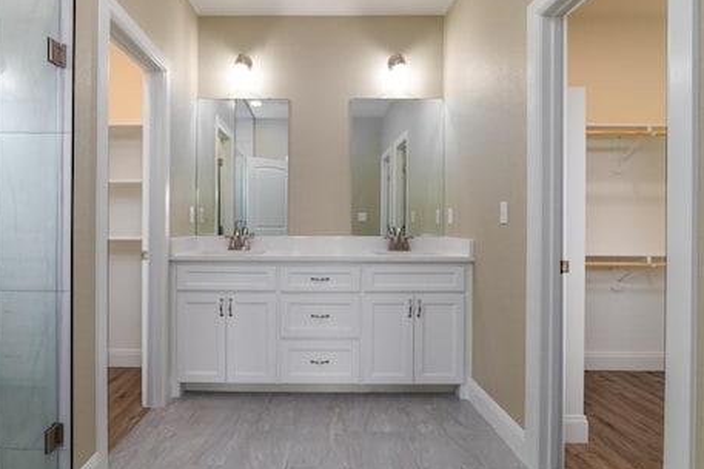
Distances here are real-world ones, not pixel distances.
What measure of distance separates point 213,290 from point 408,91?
2.07 metres

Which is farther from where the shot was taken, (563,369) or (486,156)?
(486,156)

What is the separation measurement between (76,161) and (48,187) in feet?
0.47

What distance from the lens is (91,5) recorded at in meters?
1.81

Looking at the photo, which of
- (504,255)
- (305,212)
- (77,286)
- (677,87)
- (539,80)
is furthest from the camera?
(305,212)

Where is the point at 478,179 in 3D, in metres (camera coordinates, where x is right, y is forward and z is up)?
(0.75, 2.89, 0.33)

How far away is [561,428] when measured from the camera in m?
2.19

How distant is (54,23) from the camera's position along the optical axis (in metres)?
1.64

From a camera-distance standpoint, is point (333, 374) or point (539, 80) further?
point (333, 374)

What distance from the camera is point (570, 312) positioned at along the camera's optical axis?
8.24 ft

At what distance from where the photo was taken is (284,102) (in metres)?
3.54

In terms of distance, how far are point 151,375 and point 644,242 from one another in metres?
3.61

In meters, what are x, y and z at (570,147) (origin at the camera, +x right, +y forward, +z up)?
(1.09, 2.46, 0.44)

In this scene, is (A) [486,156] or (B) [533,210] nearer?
(B) [533,210]

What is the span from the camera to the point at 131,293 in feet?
11.7

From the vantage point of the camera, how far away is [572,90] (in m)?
2.43

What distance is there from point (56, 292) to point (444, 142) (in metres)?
2.77

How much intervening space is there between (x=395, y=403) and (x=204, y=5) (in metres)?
3.03

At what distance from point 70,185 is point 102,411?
962mm

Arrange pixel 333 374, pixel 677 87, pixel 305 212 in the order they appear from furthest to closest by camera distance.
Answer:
pixel 305 212 > pixel 333 374 > pixel 677 87

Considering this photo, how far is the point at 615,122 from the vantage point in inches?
143

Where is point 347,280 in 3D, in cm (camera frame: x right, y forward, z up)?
(-4, 306, -29)

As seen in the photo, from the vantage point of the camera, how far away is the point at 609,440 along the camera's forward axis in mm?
2539
